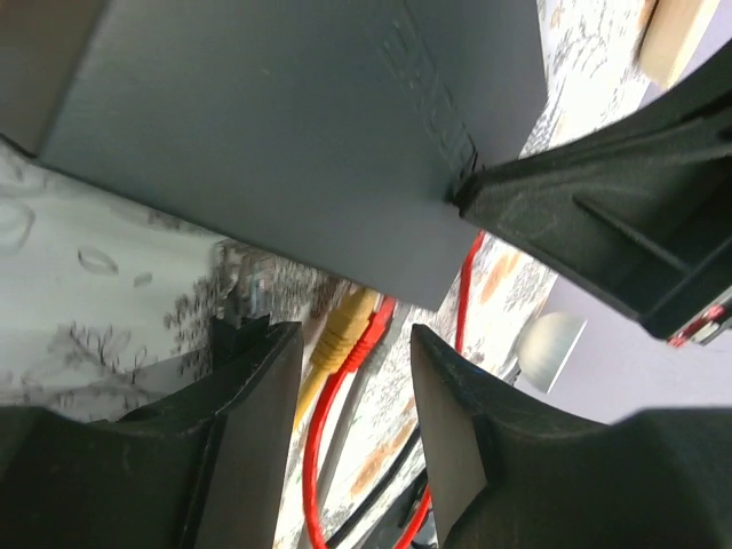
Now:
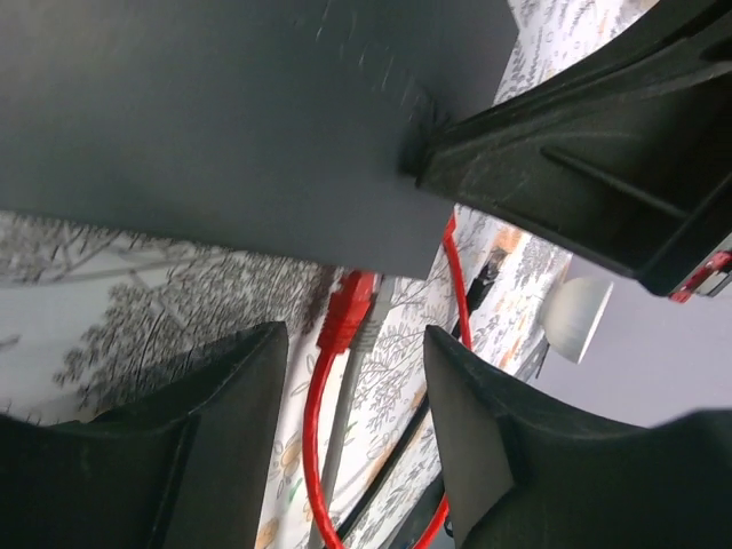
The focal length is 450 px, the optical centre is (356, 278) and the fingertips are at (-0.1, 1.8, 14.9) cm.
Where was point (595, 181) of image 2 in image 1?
[614, 230]
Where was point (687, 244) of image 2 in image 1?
[689, 295]
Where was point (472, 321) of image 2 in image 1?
[465, 339]
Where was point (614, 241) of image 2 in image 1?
[622, 286]
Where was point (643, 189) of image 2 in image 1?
[655, 242]
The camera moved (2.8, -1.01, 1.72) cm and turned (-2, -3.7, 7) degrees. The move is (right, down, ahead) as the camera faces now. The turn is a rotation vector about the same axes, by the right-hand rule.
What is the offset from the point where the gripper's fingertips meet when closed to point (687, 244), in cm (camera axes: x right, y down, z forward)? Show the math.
Same point in image 1: (689, 295)
Lens distortion: small
With the camera's turn undone = (689, 295) rotated by (2, 3.7, -7) degrees = (735, 235)
Shift in x = 735 - 687 = 48 px
Pixels from centre = 735 - 356 = 379 px
Depth = (focal length * move right - pixels from centre * move ahead) / shift = (450 * 2.8 - 379 * 1.72) / 48 = (1260 - 651.88) / 48 = 608.12 / 48 = 12.7 cm
Right of the camera ~ 9.5 cm
Down from the camera ~ -1.0 cm
Offset = (right, down, depth) - fingertips = (9.5, -1.0, 12.7) - (-0.1, 1.8, 14.9) = (9.6, -2.8, -2.2) cm
Is that point where the fingertips would close? no
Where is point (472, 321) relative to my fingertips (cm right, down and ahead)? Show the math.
Same point in image 1: (465, 339)
Lens distortion: small
With the camera's turn undone = (465, 339) rotated by (2, 3.7, -7) degrees = (502, 308)
Shift in x = 502 - 472 = 30 px
Pixels from centre = 502 - 356 = 146 px
Depth = (focal length * move right - pixels from centre * move ahead) / shift = (450 * 2.8 - 146 * 1.72) / 30 = (1260 - 251.12) / 30 = 1008.88 / 30 = 33.6 cm
Right of the camera = (x - centre x) * depth / focal length = (472 - 356) * 33.6 / 450 = 8.7 cm
Down from the camera = (y - centre y) * depth / focal length = (321 - 278) * 33.6 / 450 = 3.2 cm
Offset = (right, down, depth) - fingertips = (8.7, 3.2, 33.6) - (-0.1, 1.8, 14.9) = (8.8, 1.4, 18.7) cm
Is that point where the fingertips would close? no
